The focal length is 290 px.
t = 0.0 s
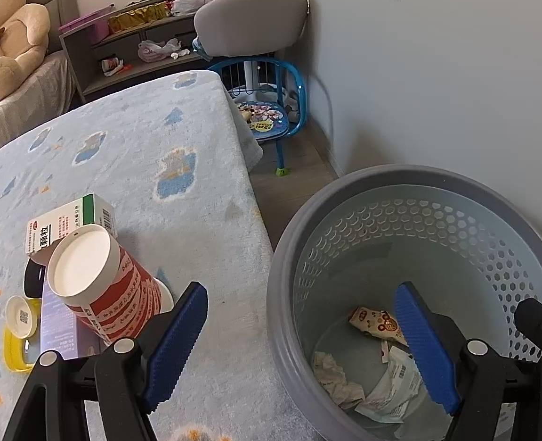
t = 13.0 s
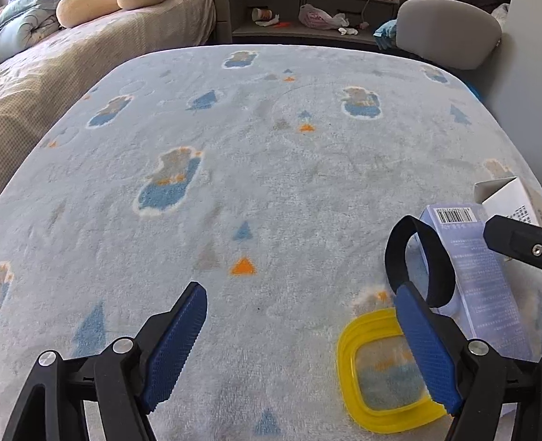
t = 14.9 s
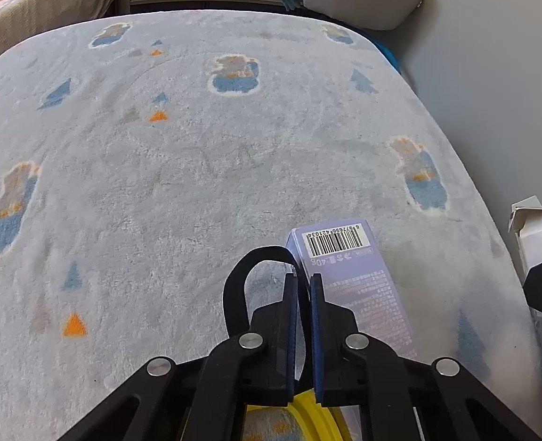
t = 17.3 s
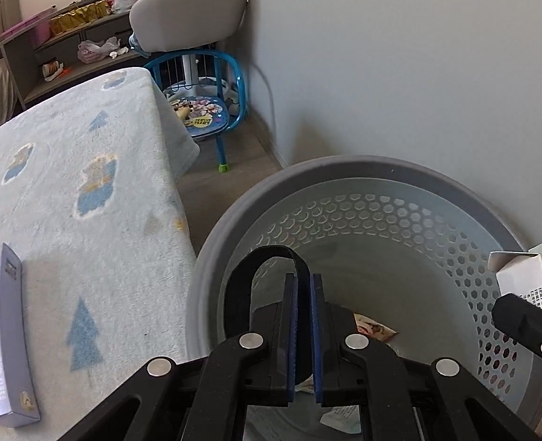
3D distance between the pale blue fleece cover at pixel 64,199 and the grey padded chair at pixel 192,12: 0.695 m
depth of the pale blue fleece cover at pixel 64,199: 0.246 m
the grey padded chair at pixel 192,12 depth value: 0.650 m
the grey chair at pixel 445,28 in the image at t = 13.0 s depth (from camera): 0.579 m
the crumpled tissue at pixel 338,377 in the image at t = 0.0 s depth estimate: 0.316 m
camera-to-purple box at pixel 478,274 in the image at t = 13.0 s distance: 0.144 m
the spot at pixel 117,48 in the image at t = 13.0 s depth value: 0.615 m
